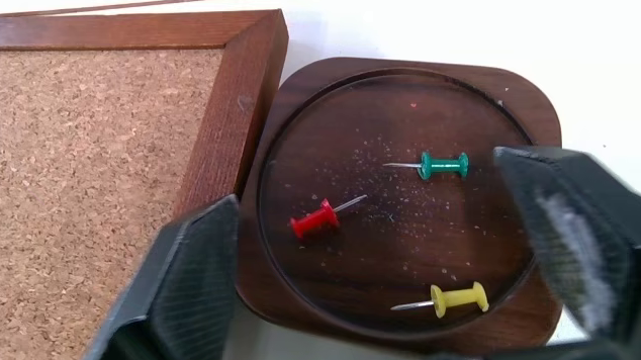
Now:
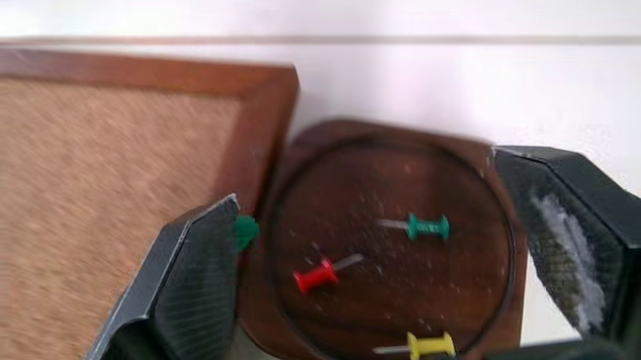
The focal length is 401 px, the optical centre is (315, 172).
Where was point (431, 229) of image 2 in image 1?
[447, 166]
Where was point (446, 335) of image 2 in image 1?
[476, 285]
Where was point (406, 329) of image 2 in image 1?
[427, 280]
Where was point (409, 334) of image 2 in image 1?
[433, 286]
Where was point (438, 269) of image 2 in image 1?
[459, 211]
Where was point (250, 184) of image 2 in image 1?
[237, 135]
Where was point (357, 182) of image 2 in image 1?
[358, 125]
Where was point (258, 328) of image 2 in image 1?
[254, 292]
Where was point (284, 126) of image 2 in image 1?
[272, 74]
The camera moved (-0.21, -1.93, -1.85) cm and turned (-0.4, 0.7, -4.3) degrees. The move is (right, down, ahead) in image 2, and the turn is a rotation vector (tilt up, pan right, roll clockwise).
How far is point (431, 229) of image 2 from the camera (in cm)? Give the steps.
Same point in image 1: (447, 166)
Lens distortion: small
With the camera's turn undone = (447, 166) rotated by (0.4, -0.7, 4.3) degrees = (442, 173)
Shift in y = 173 - 229 = -56 px
Pixels from centre = 173 - 172 = 1 px
Depth = (focal length · move down - pixels from centre · move ahead) / shift = (401 · (-1.93) - 1 · (-1.85)) / (-56) = (-773.93 - (-1.85)) / (-56) = -772.08 / (-56) = 13.8 cm
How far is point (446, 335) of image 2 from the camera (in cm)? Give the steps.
Same point in image 1: (476, 285)
Lens distortion: small
With the camera's turn undone = (476, 285) rotated by (0.4, -0.7, 4.3) degrees = (461, 293)
Shift in y = 293 - 335 = -42 px
Pixels from centre = 293 - 172 = 121 px
Depth = (focal length · move down - pixels from centre · move ahead) / shift = (401 · (-1.93) - 121 · (-1.85)) / (-42) = (-773.93 - (-223.85)) / (-42) = -550.08 / (-42) = 13.1 cm
